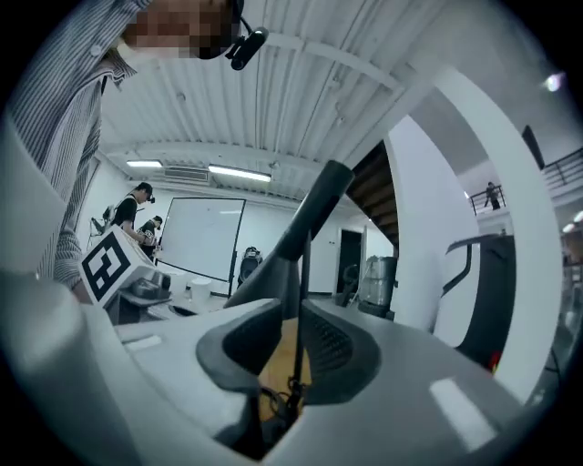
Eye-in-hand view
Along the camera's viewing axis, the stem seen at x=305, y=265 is 185mm out.
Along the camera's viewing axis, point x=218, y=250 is 1421mm out.
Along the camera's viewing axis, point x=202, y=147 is 2097mm out.
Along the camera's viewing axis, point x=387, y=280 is 2065mm out.
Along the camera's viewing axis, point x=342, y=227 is 4455mm out.
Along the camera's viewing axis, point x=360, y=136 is 1497mm out.
